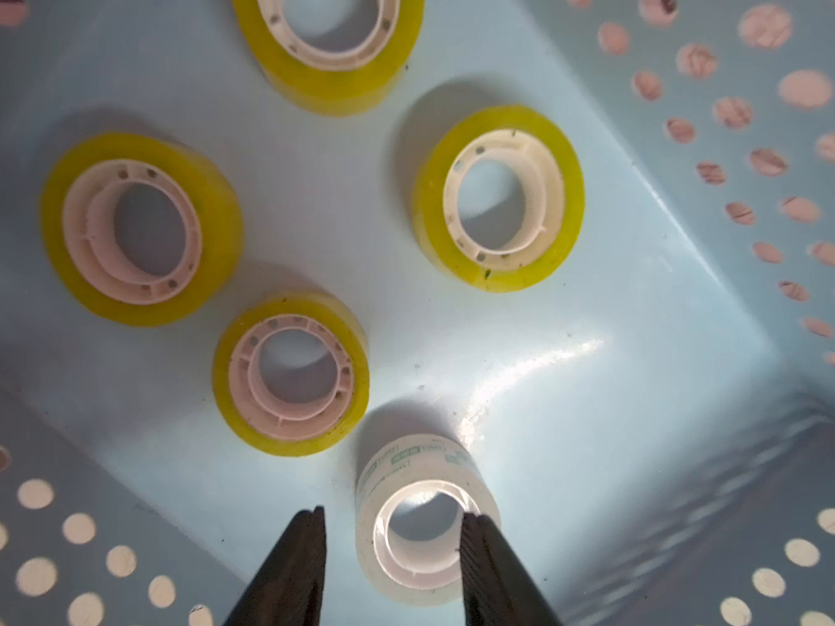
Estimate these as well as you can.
**For grasp planning: is the width of the small yellow tape roll @ 289,429 less than 80 mm? Answer yes or no.**
yes

**Considering the location of the small yellow tape roll @ 289,429, what displacement along the camera's left/right, up/down and forward/back would the big yellow tape roll @ 343,83 need to reach it? No need to be exact.**
19 mm left, then 90 mm down, then 19 mm forward

